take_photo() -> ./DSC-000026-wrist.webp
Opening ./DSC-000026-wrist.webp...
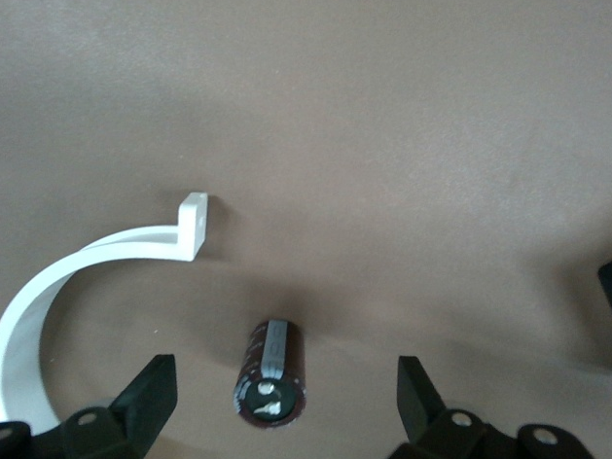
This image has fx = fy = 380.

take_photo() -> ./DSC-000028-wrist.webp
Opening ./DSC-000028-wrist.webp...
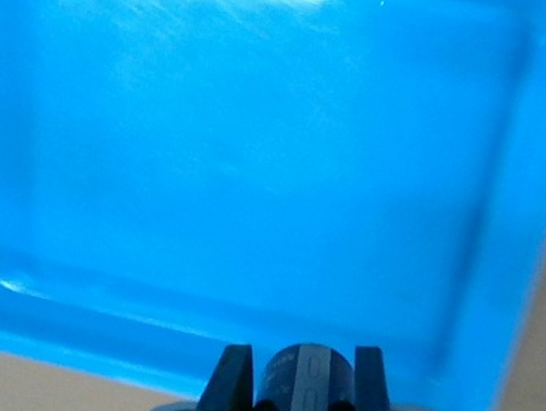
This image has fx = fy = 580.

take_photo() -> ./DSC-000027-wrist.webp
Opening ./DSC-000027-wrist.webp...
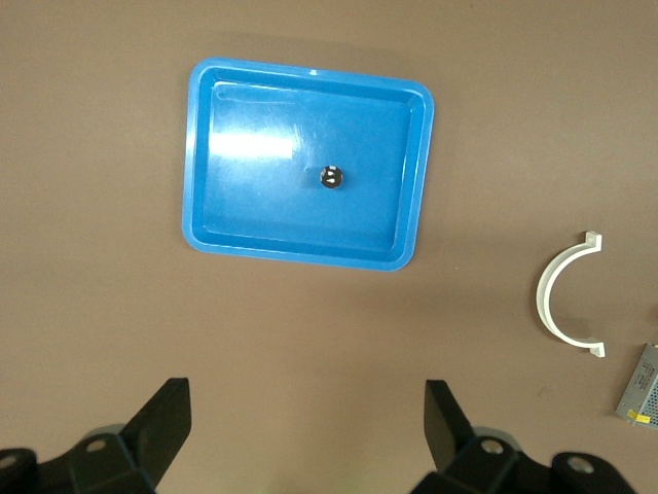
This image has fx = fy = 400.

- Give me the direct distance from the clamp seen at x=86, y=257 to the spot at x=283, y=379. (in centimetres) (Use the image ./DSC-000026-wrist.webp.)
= 9.8
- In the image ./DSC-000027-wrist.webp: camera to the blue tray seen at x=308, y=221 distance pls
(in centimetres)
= 59.4
